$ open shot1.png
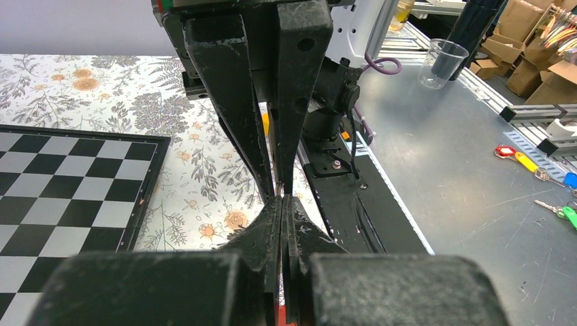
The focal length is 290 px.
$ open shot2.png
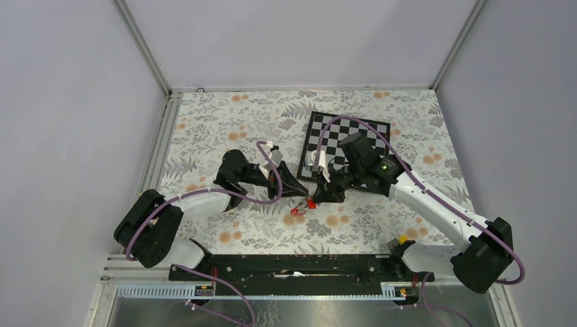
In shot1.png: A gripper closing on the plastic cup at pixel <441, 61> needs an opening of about 7.5 cm.
